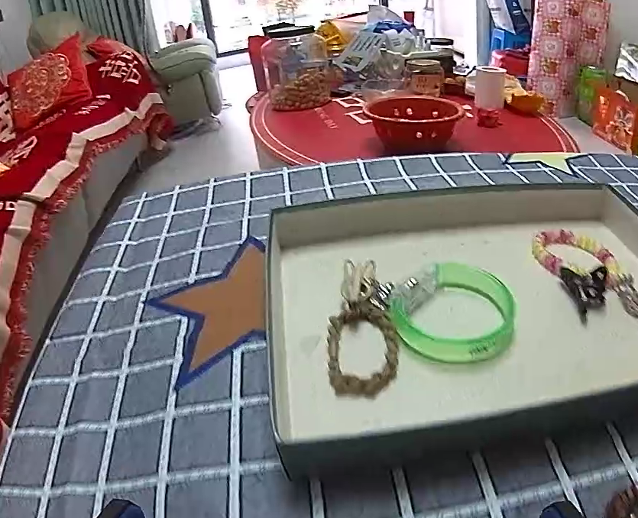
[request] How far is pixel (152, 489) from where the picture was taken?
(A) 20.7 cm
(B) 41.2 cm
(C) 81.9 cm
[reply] (A) 20.7 cm
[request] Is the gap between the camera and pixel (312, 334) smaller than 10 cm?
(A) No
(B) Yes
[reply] (A) No
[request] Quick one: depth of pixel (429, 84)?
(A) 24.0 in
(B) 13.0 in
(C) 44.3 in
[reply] (C) 44.3 in
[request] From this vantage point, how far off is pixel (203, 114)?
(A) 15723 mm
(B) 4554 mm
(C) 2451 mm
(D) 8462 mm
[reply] (C) 2451 mm
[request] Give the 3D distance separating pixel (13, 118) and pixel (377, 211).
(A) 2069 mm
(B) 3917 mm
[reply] (A) 2069 mm
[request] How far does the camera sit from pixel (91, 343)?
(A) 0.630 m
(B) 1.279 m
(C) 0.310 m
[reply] (C) 0.310 m
